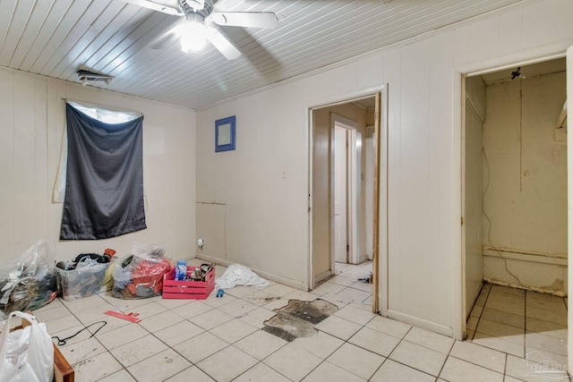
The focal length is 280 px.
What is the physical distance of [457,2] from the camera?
196 centimetres

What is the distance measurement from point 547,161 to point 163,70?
4.50 metres

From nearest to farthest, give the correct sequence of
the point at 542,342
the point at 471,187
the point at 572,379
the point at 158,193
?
the point at 572,379
the point at 542,342
the point at 471,187
the point at 158,193

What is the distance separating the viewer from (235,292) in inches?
127

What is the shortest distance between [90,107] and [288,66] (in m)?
2.62

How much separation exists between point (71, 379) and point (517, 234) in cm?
445

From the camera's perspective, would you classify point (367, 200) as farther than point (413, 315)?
Yes

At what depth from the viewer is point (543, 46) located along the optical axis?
1919mm

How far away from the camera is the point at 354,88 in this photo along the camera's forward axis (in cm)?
284

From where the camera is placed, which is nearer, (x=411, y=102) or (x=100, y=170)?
(x=411, y=102)

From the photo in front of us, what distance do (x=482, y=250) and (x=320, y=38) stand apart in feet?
10.5

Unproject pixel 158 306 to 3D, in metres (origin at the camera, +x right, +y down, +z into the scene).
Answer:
(-1.31, 1.18, 2.87)

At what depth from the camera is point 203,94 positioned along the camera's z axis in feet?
12.9

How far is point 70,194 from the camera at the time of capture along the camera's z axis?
341 cm

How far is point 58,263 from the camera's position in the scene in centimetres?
311

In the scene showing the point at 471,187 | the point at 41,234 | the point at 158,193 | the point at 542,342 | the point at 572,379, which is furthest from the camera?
the point at 158,193

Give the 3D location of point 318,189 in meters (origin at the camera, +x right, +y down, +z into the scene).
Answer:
(0.41, -0.02, 3.64)

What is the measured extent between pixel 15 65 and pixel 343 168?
4.26m

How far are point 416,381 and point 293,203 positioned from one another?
206 cm

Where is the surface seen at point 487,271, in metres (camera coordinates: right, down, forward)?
(2.60, 1.04, 3.63)

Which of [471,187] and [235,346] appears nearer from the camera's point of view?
[235,346]

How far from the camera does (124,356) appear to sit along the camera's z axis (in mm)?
2010

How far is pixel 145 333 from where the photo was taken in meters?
2.34
